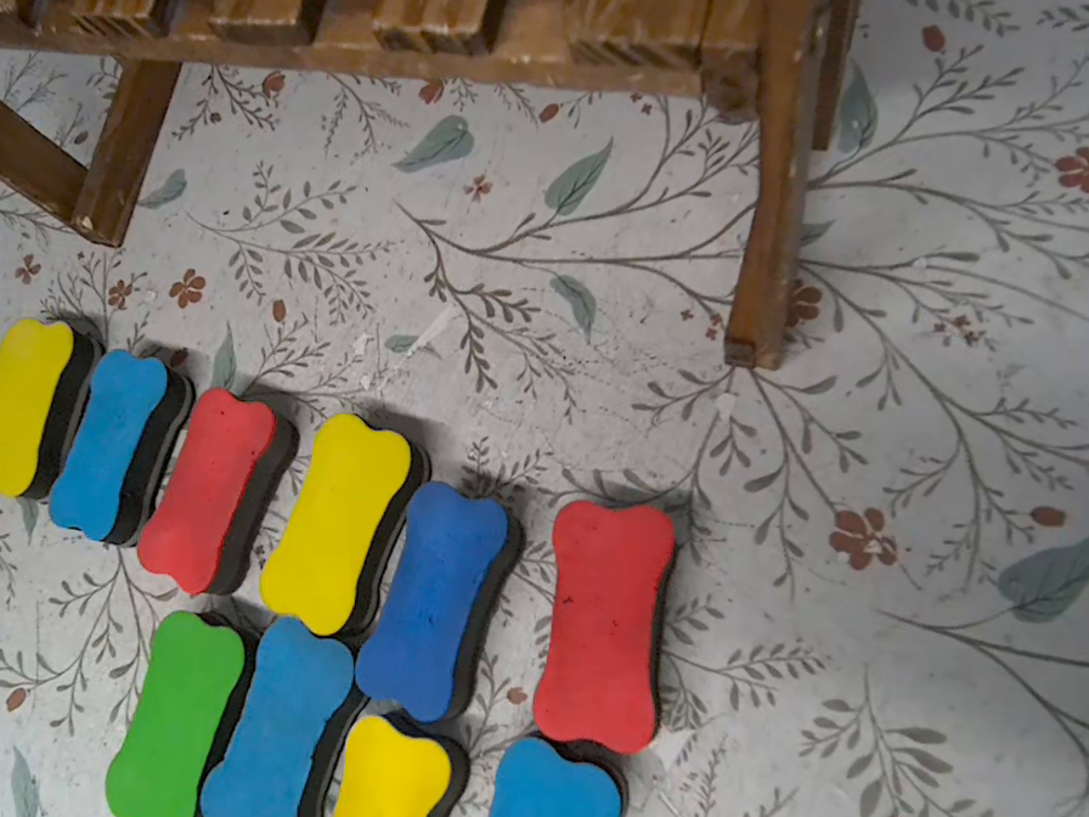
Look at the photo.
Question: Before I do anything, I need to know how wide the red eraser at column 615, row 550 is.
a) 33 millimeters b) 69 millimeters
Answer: a

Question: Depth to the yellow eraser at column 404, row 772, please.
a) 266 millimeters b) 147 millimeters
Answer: a

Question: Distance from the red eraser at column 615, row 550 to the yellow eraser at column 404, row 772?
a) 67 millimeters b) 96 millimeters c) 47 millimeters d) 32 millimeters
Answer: b

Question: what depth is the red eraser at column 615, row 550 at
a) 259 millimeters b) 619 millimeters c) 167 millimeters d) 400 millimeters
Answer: a

